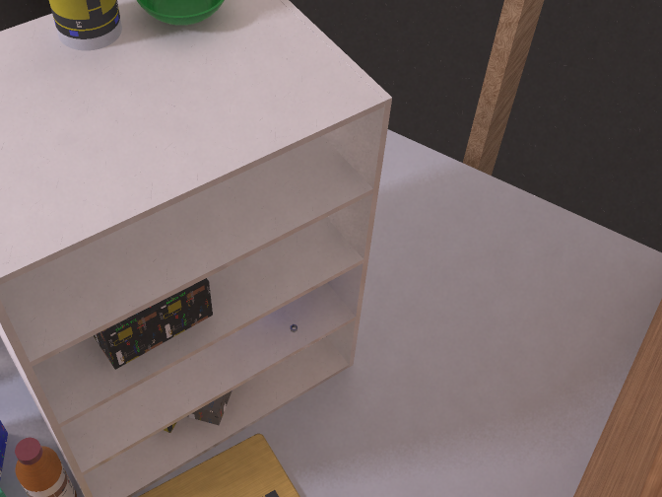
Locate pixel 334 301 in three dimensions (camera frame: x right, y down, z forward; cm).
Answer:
(0.5, 7.5, 117.4)

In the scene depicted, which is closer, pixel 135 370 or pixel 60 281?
pixel 60 281

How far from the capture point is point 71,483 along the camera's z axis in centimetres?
109.9

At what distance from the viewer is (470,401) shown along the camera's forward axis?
1247 millimetres

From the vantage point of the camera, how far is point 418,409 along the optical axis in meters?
1.235

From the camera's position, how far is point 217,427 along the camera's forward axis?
1190mm

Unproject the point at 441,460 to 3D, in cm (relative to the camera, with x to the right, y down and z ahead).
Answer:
(15.9, 30.3, 118.8)

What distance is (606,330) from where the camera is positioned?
1339mm

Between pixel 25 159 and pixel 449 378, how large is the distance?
0.743 meters

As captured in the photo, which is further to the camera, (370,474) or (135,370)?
(370,474)

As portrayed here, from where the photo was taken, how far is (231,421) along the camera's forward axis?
1.197 meters

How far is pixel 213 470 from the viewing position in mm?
1146

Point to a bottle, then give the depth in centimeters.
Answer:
[41, 470], 100.5 centimeters

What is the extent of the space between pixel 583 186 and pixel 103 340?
2.107 meters

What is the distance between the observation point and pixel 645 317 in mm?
1359

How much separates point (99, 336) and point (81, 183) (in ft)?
0.766

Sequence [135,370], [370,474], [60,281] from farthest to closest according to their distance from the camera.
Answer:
1. [370,474]
2. [135,370]
3. [60,281]

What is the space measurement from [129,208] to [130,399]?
406 millimetres
